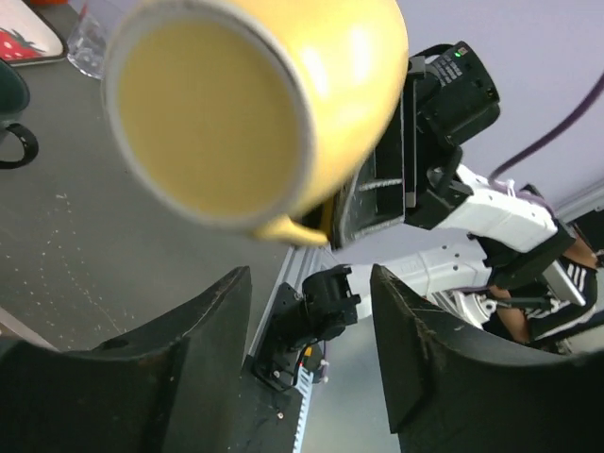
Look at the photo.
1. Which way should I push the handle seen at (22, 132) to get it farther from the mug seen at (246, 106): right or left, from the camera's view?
Left
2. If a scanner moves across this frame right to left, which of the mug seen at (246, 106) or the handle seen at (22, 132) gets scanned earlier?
The mug
